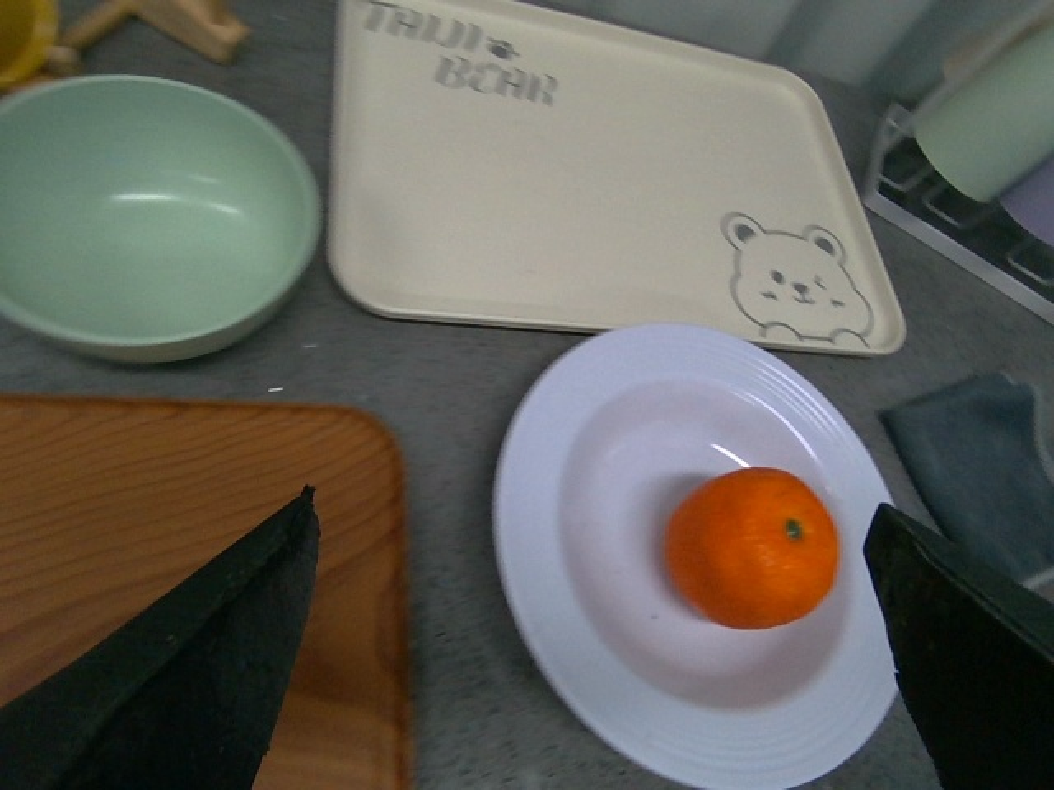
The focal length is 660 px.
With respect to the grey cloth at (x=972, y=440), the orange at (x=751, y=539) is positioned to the left in the frame.
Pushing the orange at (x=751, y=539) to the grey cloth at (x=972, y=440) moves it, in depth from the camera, farther
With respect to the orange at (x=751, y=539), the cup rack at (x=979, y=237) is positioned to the right in the frame.
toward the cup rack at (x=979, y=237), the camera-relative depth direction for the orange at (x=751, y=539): farther
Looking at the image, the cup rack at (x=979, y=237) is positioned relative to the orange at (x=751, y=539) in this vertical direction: up.
